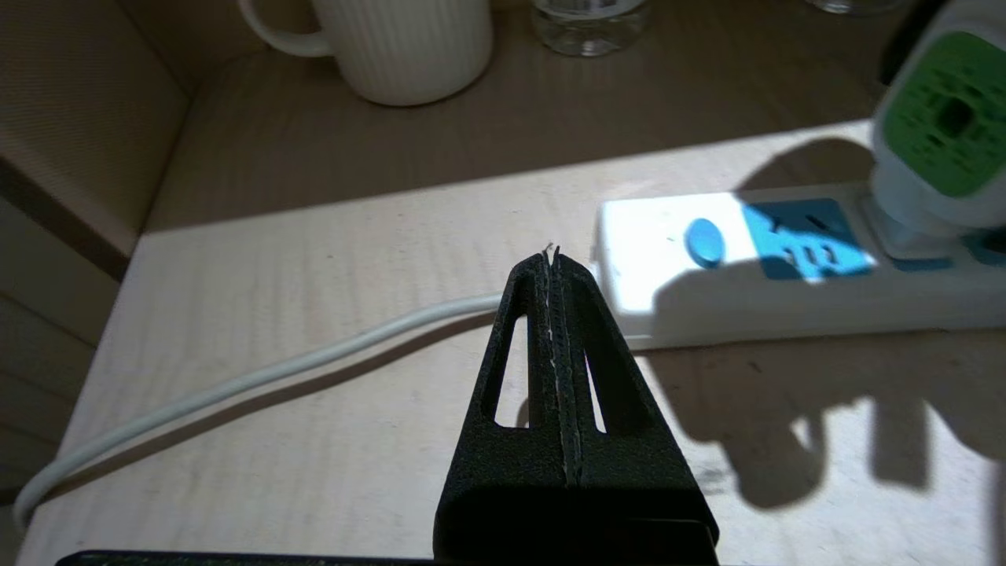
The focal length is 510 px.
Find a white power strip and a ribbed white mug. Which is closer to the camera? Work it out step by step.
White power strip: at (839, 292), depth: about 16.2 cm
Ribbed white mug: at (410, 45), depth: about 26.1 cm
Depths: 16.2 < 26.1
Answer: white power strip
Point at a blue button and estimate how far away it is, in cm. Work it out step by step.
Position in the image: (703, 237)
Edge pixels: (685, 243), (724, 243)
Size in pixels = 724 - 685 = 39 px
Real size: about 1.3 cm
Depth = focal length * real size / size in pixels = 510 * 1.3 / 39 = 17.0 cm
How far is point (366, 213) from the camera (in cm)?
24.5
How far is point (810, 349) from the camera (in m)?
0.181
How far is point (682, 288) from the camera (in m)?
0.168
